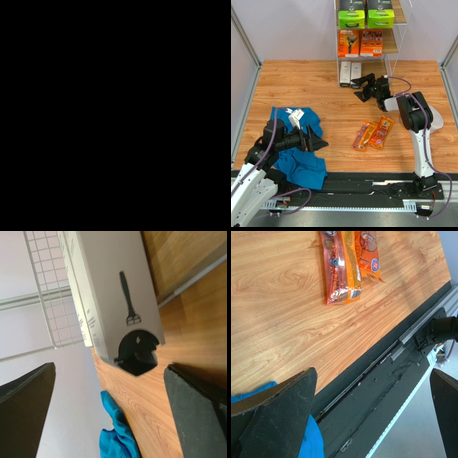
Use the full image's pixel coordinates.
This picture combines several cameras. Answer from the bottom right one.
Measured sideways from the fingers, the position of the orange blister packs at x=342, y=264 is 5.2 centimeters to the left.
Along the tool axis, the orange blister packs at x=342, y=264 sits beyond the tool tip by 22.9 centimeters.
